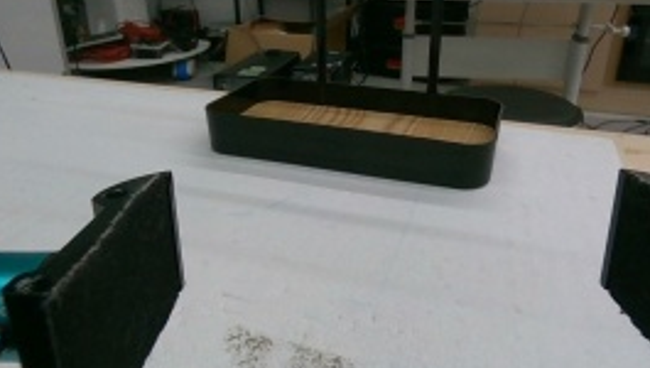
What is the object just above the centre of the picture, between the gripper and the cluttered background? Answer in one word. Tray
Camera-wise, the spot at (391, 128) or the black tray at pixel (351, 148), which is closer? The black tray at pixel (351, 148).
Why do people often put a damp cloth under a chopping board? It stops the board from sliding around while they cut.
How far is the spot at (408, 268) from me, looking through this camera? 249 mm.
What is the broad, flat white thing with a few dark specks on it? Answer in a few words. The top of a table
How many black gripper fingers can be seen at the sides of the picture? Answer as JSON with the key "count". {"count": 2}
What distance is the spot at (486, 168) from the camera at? 317 mm.
